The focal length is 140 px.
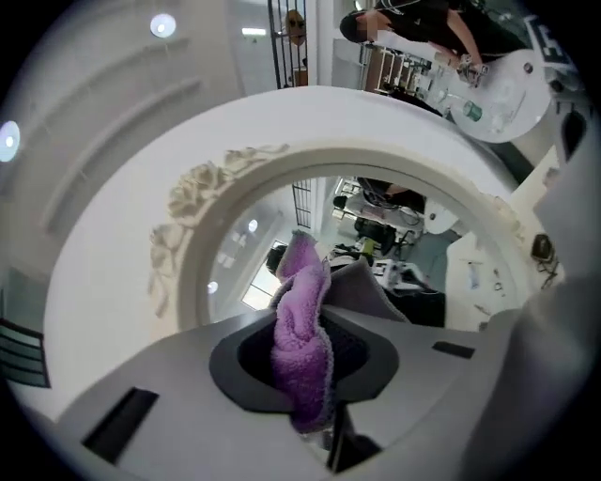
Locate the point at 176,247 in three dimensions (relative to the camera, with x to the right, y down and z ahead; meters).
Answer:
(-0.142, 0.012, 0.133)

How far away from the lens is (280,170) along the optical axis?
22.8 centimetres

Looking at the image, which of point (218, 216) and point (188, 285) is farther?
point (218, 216)

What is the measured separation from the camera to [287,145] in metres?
0.22

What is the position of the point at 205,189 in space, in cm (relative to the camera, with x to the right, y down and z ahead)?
(-13.0, -6.6, 17.0)

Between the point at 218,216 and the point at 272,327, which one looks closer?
the point at 272,327

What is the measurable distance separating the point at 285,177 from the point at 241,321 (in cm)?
23.2

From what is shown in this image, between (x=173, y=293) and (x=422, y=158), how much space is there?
1.414 feet

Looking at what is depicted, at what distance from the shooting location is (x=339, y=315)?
84 mm

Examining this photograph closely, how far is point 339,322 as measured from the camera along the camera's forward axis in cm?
7.7

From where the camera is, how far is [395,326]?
2.37 inches

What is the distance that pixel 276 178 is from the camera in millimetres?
235

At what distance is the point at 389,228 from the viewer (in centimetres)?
298.7

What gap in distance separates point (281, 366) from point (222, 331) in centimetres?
3.8

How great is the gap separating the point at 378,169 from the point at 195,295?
0.35 metres

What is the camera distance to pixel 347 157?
23.2cm

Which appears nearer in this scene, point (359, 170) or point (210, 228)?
point (210, 228)

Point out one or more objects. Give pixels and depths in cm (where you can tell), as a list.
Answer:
- cloth (302, 330): 7.5 cm
- glass (236, 245)
